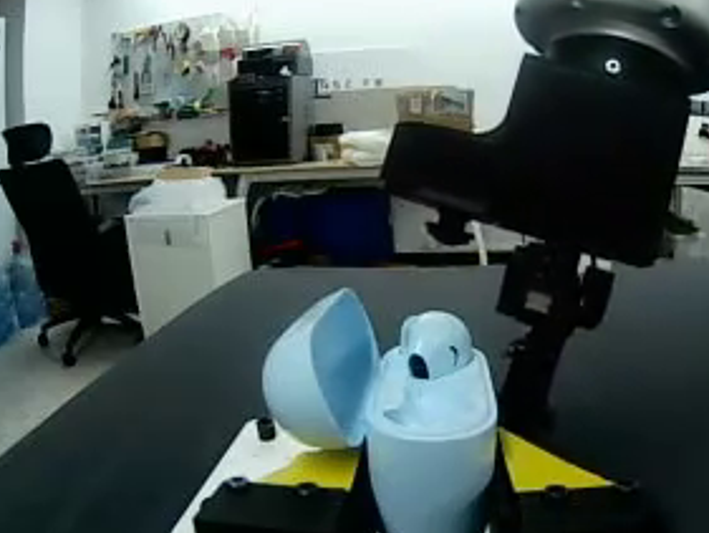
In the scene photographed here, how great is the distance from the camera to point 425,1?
9.185 feet

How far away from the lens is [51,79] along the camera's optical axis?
10.252ft

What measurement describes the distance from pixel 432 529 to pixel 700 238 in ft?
9.776

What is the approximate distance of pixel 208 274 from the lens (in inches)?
86.77

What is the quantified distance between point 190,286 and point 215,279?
0.127 m

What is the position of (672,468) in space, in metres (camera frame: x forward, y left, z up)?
(0.244, -0.172, -0.117)

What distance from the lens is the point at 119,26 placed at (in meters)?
3.277

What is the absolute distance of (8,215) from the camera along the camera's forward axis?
2944mm

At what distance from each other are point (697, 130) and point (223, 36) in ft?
9.268

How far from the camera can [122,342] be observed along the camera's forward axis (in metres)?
2.485

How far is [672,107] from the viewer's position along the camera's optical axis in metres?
0.152

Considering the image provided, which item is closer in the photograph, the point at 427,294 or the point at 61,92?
the point at 427,294

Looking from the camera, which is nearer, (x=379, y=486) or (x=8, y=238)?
(x=379, y=486)

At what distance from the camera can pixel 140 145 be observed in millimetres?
3282

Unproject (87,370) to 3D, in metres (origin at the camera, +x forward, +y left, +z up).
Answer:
(2.199, 1.239, -0.479)

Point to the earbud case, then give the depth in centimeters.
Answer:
(427, 445), 8.9 centimeters

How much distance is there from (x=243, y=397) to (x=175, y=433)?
0.062m

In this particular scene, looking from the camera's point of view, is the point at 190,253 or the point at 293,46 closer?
the point at 190,253

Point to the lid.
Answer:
(316, 370)
